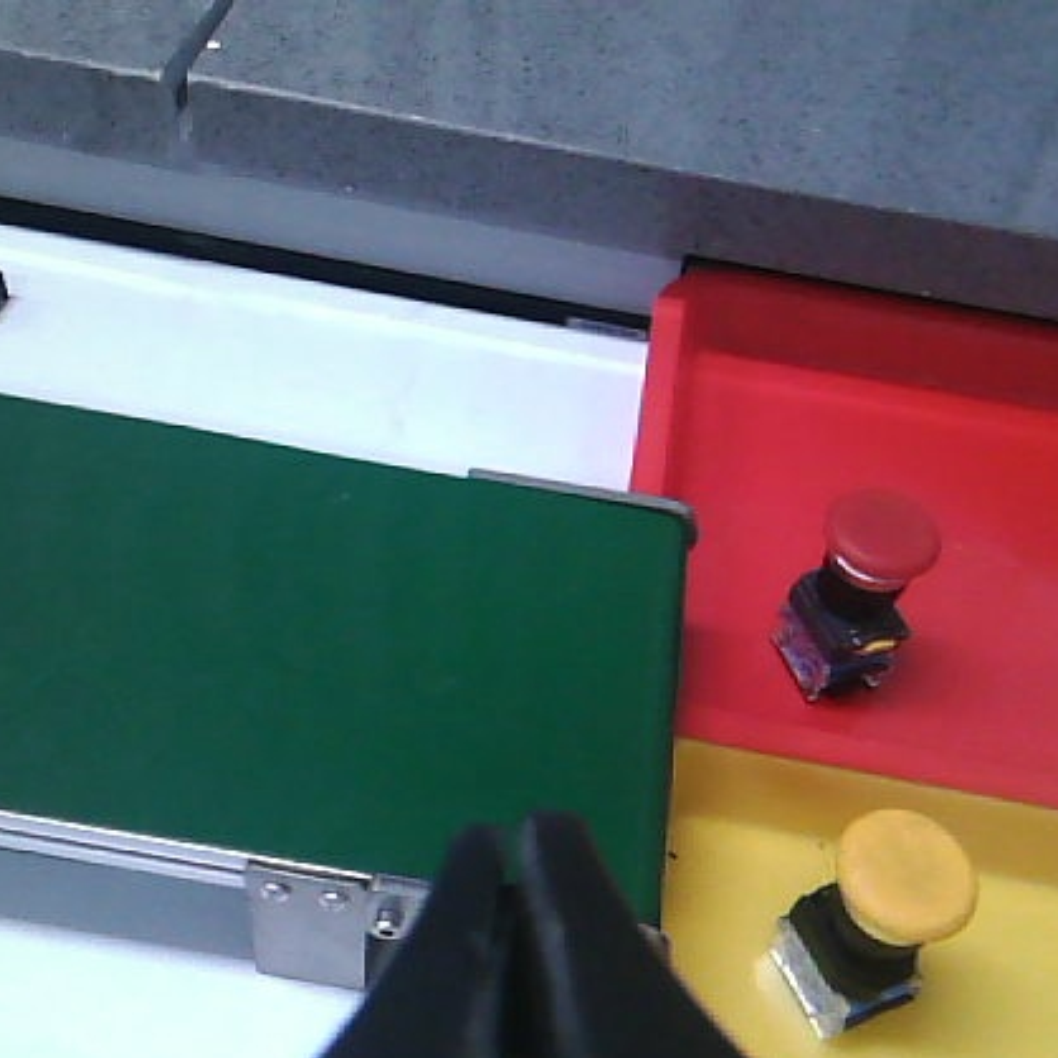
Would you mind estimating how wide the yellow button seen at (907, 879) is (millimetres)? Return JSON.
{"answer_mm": 37}
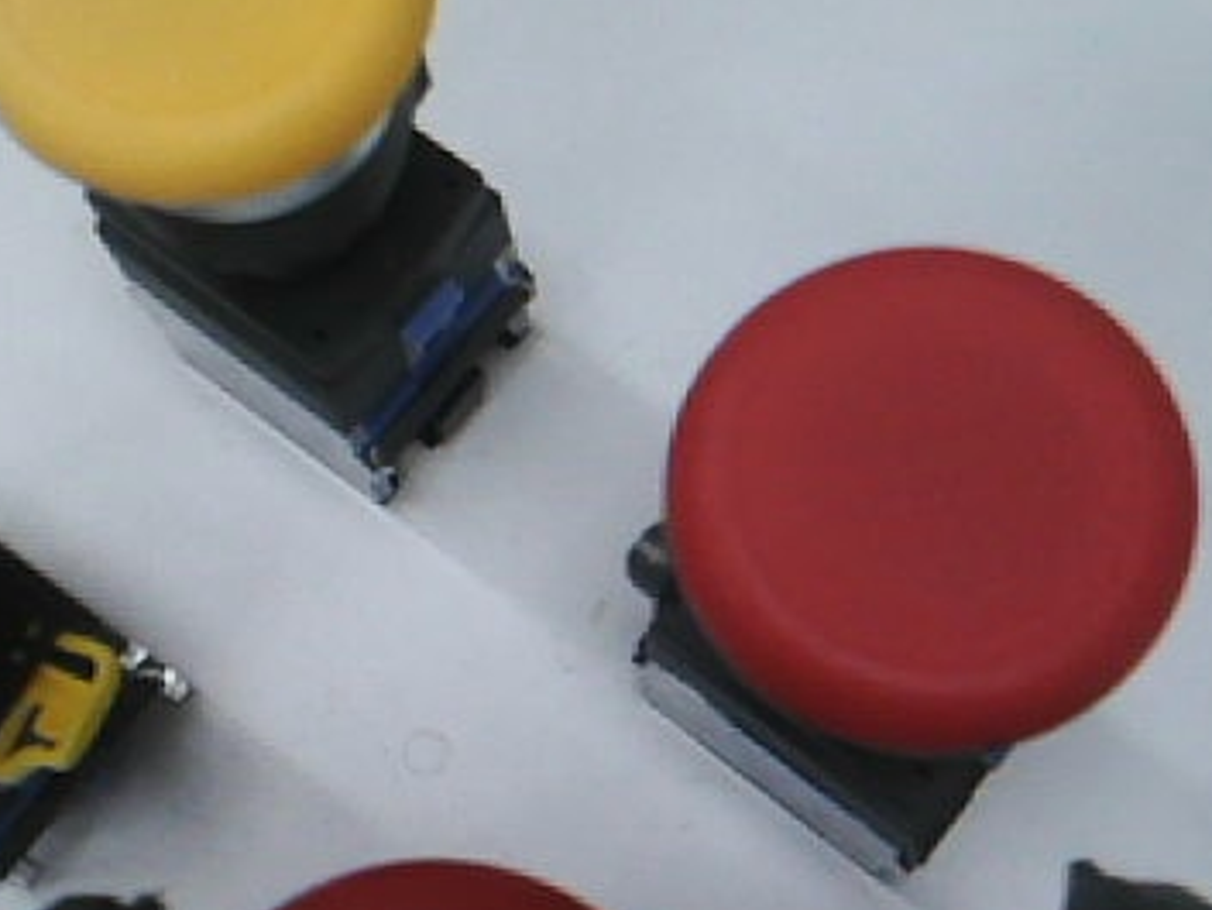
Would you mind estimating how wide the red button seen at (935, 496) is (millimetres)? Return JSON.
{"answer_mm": 38}
